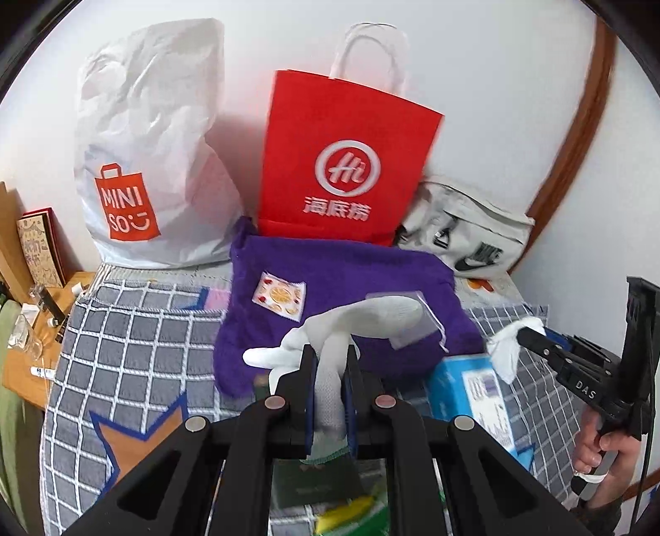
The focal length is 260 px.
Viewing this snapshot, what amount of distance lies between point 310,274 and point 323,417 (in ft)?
0.995

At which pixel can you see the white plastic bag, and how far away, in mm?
(152, 172), 199 mm

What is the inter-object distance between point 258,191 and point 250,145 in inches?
3.26

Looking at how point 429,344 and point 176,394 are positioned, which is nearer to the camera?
point 176,394

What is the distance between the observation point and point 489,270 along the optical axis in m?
0.477

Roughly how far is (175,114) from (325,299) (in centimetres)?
29.6

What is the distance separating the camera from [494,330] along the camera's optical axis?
0.405m

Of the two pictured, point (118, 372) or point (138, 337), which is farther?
point (138, 337)

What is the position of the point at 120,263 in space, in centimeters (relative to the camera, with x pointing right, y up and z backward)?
(-31.2, 1.4, -28.9)

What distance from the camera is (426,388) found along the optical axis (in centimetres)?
29.0

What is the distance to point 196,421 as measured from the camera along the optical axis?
6.0 centimetres

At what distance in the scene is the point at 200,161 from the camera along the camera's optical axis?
233 mm

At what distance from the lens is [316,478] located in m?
0.148

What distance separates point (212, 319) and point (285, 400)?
255mm

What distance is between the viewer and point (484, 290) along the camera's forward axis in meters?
0.486

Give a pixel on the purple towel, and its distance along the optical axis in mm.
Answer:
(352, 268), 408 mm

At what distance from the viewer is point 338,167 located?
325 mm

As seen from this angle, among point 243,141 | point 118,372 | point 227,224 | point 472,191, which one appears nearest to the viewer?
point 118,372

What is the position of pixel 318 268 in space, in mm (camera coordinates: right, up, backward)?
(-17, 0, -389)
